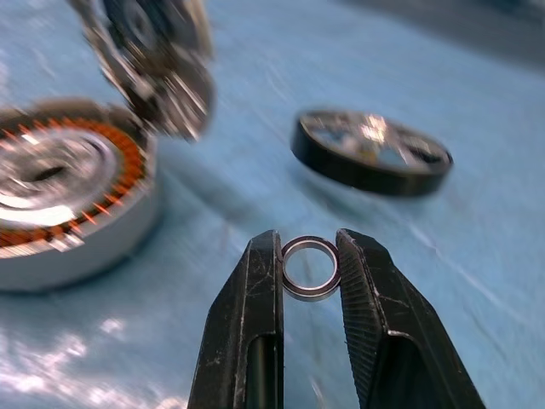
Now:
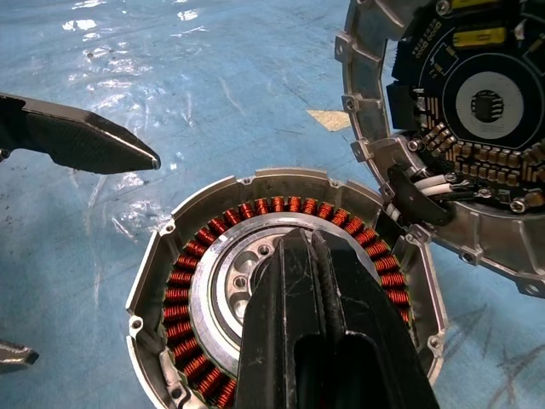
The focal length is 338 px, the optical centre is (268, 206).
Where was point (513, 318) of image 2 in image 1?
[240, 188]
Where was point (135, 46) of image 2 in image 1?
out of view
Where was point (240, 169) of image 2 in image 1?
hidden
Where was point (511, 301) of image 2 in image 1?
[241, 179]
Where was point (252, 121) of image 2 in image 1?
[55, 81]
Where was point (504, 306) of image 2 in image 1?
[235, 183]
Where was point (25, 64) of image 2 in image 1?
out of view
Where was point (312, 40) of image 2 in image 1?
hidden
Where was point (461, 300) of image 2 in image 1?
[205, 183]
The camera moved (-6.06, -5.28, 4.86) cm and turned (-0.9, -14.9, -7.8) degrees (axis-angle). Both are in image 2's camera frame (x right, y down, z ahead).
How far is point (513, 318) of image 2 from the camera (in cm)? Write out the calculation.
In image 1: (240, 188)
Lens distortion: small
With the camera's turn undone = (240, 188) rotated by (0.9, 14.9, 7.8) degrees = (331, 185)
Parallax in x = 331 - 513 = -182 px
Pixels from centre = 331 - 268 = 63 px
Depth = (focal length * move right - pixels from centre * move ahead) / parallax = (338 * (-6.06) - 63 * 4.86) / (-182) = (-2048.28 - 306.18) / (-182) = -2354.46 / (-182) = 12.9 cm
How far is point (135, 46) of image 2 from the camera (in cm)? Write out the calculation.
In image 1: out of view, so can't triangulate
Depth by eye ≈ 27.4 cm
